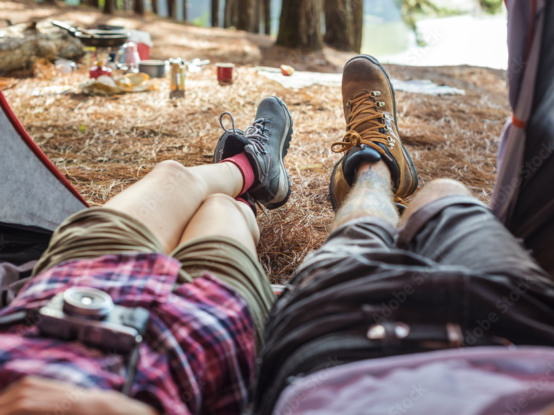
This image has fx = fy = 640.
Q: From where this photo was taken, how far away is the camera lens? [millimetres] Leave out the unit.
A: 792
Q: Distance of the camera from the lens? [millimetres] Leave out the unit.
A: 782
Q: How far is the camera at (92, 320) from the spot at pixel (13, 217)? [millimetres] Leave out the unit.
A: 551
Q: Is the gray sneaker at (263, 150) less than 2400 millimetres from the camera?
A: Yes
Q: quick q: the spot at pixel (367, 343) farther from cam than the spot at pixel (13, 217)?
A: No
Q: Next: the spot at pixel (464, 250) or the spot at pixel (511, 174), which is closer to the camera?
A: spot at pixel (464, 250)
